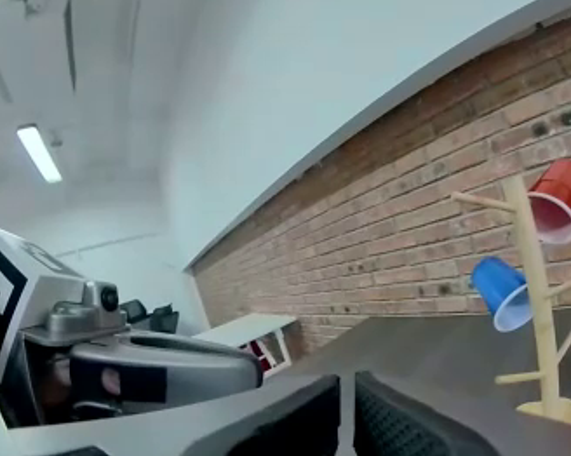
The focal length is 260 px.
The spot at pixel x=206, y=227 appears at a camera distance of 91.8 inches.
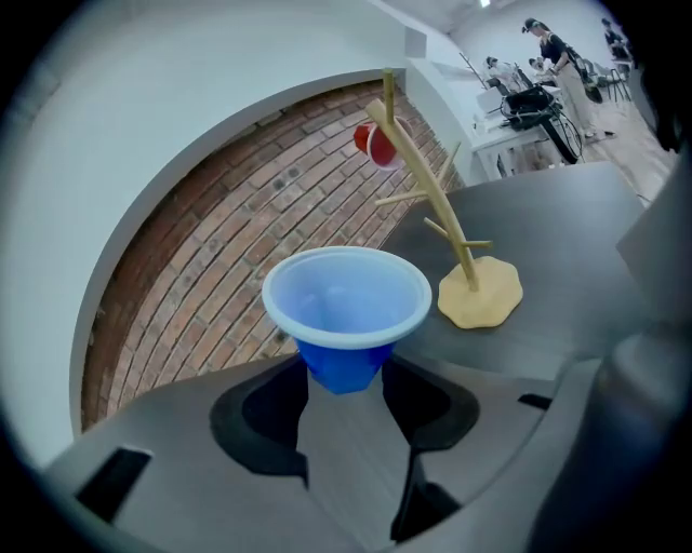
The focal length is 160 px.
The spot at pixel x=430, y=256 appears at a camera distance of 16.7 inches.
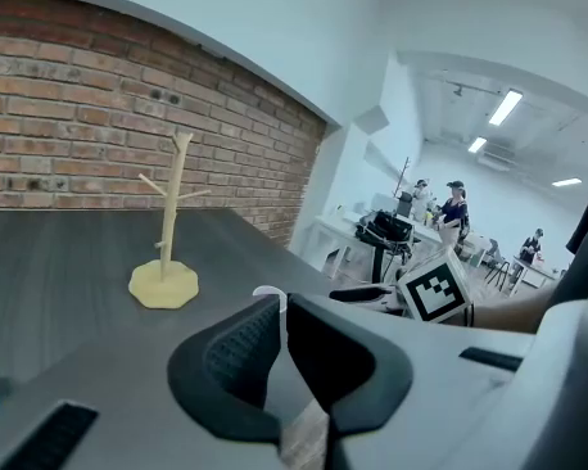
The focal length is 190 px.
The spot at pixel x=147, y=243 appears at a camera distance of 19.6 inches.
